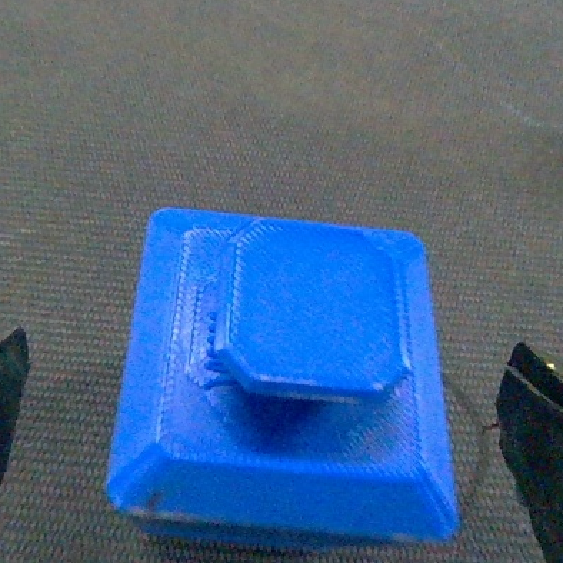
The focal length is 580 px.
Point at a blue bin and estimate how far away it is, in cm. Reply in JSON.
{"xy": [283, 419], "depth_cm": 7.4}
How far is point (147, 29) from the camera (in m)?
0.229
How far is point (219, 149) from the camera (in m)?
0.196
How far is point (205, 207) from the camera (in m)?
0.182
